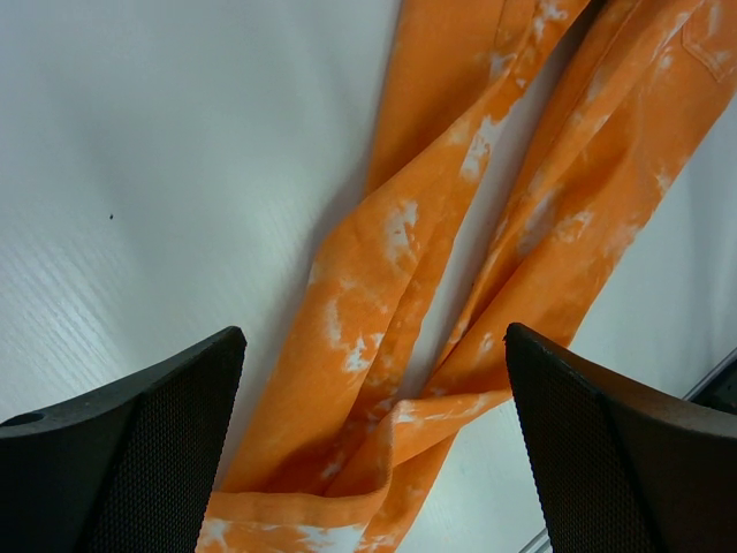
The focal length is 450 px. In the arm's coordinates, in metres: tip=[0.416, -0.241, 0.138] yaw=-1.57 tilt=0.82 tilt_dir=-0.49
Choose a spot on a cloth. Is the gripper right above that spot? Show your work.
Cloth: pixel (336, 466)
Going straight down, the gripper lands at: (274, 276)
Gap right in the picture ~ 0.031 m
Gap up in the picture ~ -0.123 m
Picture right, in the arm's axes = (cos(yaw), sin(yaw)) = (cos(-1.57), sin(-1.57)) = (0.001, -1.000)
Picture up, in the arm's axes = (-sin(yaw), cos(yaw)) = (1.000, 0.001)
Move = gap right * picture right + gap up * picture up = 0.031 * (0.001, -1.000) + (-0.123) * (1.000, 0.001) = (-0.123, -0.031) m
Target = tip + move = (0.416, -0.241) + (-0.123, -0.031) = (0.293, -0.272) m
Length of the move = sqrt((-0.123)**2 + (-0.031)**2) = 0.127 m
Lined up (within 0.02 m)? 0.127 >= 0.02, so no
